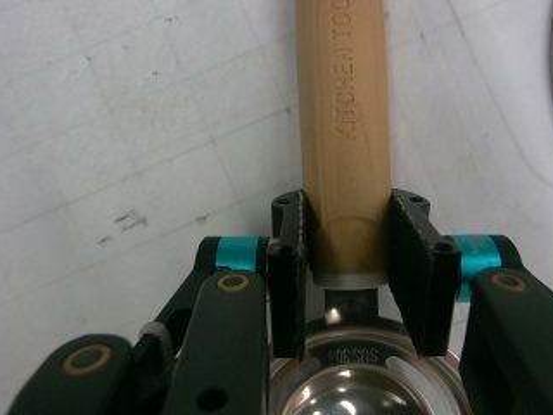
Relative to the camera, the spot at pixel 303,246 sits at a depth of 2.8 inches.
Between the spot at pixel 377,92 and the spot at pixel 199,383, the one closer to the camera is the spot at pixel 199,383.
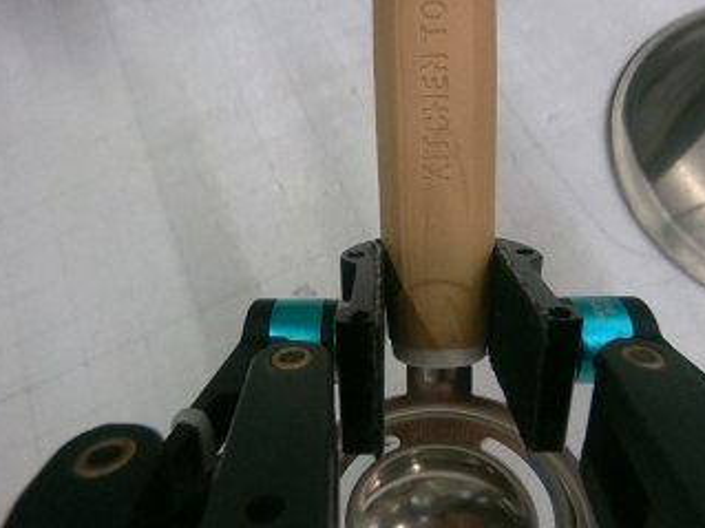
Relative to the camera, the spot at pixel 142,239 sits at a depth of 8.1 inches.
Between the spot at pixel 670,65 and the spot at pixel 314,34, the one closer to the camera is the spot at pixel 670,65.
